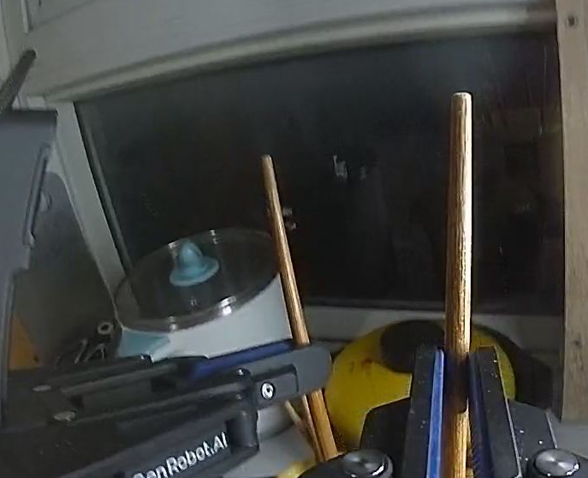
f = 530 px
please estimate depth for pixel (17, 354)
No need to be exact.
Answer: It's 61 cm away.
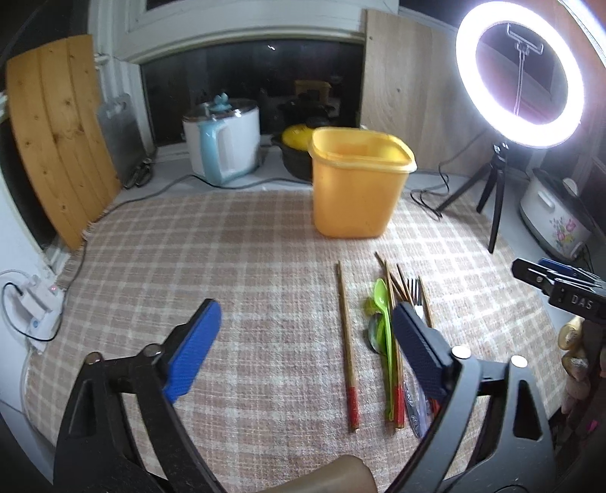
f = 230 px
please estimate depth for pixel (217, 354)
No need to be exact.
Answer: It's 23 cm away.
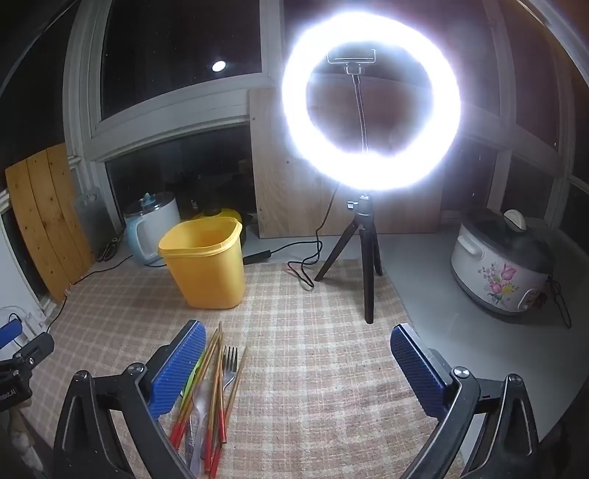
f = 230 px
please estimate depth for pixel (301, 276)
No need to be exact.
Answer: It's 48 cm away.
